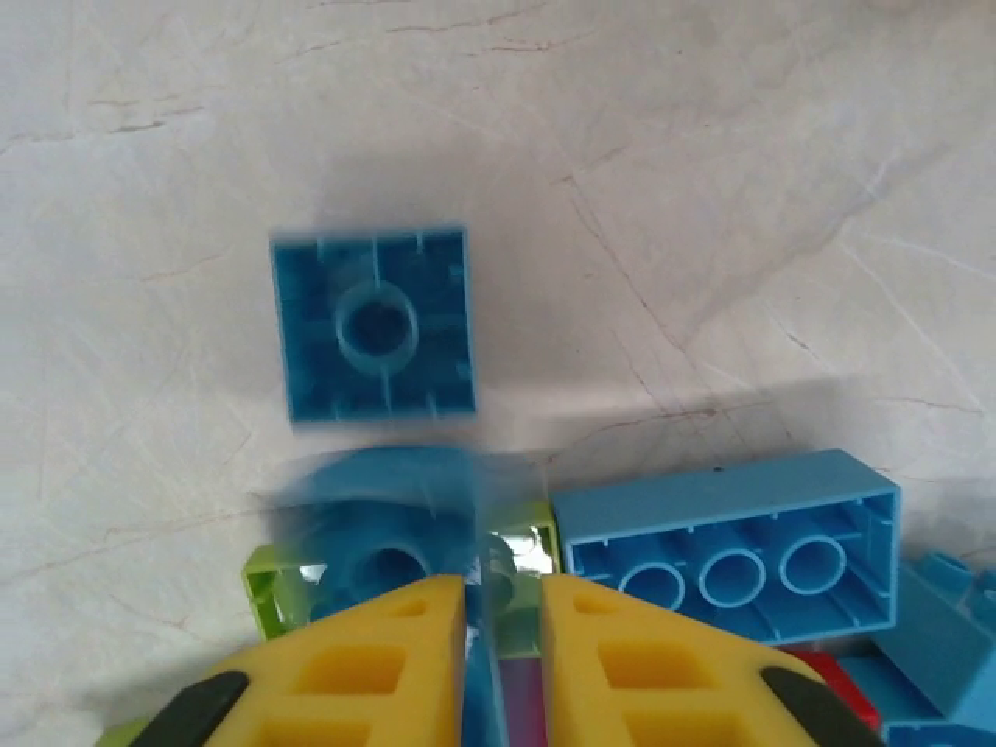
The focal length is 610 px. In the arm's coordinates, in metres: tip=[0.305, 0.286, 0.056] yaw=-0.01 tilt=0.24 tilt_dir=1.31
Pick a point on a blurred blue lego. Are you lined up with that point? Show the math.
Blurred blue lego: pixel (382, 537)
Where the gripper would land: (488, 502)
Error right in the picture ≈ -0.022 m
Error up in the picture ≈ -0.003 m
Picture right, in the arm's axes = (cos(yaw), sin(yaw)) = (cos(-0.01), sin(-0.01)) = (1.000, -0.010)
Picture up, in the arm's axes = (-sin(yaw), cos(yaw)) = (0.010, 1.000)
Move = error right · picture right + error up · picture up = -0.022 · (1.000, -0.010) + (-0.003) · (0.010, 1.000) = (-0.022, -0.003) m
New position = tip + move = (0.305, 0.286) + (-0.022, -0.003) = (0.283, 0.283) m
Distance to move = √((-0.022)² + (-0.003)²) = 0.022 m
Lined up (within 0.02 m)? 0.022 ≥ 0.02, so no
